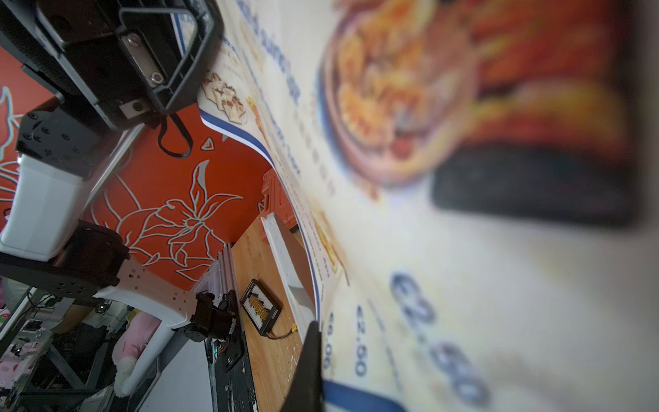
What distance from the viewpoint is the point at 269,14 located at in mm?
66

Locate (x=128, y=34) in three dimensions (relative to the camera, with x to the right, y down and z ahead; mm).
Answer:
(-123, -98, 146)

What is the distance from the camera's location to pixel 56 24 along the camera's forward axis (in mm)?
129

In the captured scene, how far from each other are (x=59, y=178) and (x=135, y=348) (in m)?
0.836

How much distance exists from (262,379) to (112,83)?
54.7cm

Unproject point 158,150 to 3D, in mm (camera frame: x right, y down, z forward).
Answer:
(-472, -134, 661)

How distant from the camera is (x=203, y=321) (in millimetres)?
544

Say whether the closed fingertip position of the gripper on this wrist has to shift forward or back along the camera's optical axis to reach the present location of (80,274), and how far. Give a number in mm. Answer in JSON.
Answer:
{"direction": "forward", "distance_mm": 248}

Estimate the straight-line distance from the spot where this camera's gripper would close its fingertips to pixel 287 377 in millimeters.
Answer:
462

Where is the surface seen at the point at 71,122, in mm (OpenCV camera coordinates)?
(-234, -68, 214)

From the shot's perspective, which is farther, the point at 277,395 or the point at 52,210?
the point at 277,395

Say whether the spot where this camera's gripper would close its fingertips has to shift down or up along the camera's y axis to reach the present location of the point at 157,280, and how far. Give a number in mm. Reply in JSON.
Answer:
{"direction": "down", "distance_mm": 97}

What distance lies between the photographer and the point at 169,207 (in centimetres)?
73.9

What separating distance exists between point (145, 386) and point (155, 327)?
16.7cm

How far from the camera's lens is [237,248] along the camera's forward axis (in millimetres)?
816

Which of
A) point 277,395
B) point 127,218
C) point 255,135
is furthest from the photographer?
point 127,218

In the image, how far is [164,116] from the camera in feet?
0.576

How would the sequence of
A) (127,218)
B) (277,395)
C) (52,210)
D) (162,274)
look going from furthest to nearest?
(162,274)
(127,218)
(277,395)
(52,210)

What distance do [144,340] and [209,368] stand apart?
0.379m

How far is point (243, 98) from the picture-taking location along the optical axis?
0.146m

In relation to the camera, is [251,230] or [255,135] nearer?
[255,135]

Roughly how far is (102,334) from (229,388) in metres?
1.358

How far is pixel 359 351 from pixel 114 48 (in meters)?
0.212

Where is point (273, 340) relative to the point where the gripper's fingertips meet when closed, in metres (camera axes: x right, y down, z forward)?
(-0.113, 0.245, 0.429)

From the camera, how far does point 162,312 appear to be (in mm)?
475

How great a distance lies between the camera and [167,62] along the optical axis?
0.513 feet
